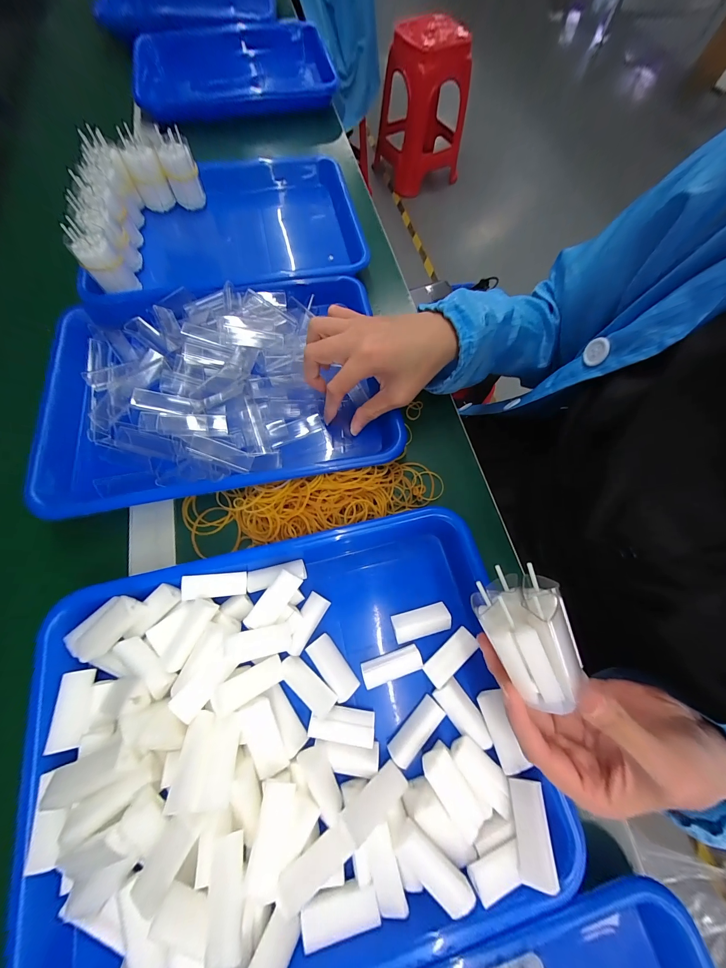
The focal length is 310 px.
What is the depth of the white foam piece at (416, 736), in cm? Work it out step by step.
Endpoints: (437, 703), (393, 762)
Physical size ≈ 5.3 cm
Size in the image = √((437 − 393)² + (762 − 703)²) = 74 px
Distance = focal length × physical size ÷ size in the image = 310 × 5.3 ÷ 74 = 22.2 cm
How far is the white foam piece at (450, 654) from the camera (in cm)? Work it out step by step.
Endpoints: (472, 635), (429, 680)
Physical size ≈ 4.7 cm
Size in the image = √((472 − 429)² + (680 − 635)²) = 62 px
Distance = focal length × physical size ÷ size in the image = 310 × 4.7 ÷ 62 = 23.5 cm
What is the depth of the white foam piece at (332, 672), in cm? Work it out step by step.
Endpoints: (315, 640), (351, 696)
Physical size ≈ 5.1 cm
Size in the image = √((351 − 315)² + (696 − 640)²) = 67 px
Distance = focal length × physical size ÷ size in the image = 310 × 5.1 ÷ 67 = 23.6 cm
